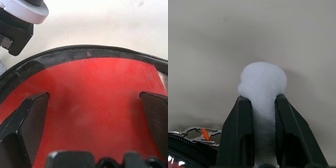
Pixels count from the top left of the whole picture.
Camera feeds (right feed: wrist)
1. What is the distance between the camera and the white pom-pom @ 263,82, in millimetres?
Close to 77 millimetres.
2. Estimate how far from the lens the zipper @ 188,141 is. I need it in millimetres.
It's about 94 millimetres away.
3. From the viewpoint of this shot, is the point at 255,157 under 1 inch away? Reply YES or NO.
NO
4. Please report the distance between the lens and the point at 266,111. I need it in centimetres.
About 7 centimetres from the camera.
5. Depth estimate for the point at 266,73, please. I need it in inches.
Roughly 3 inches.
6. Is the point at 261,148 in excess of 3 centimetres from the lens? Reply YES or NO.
YES
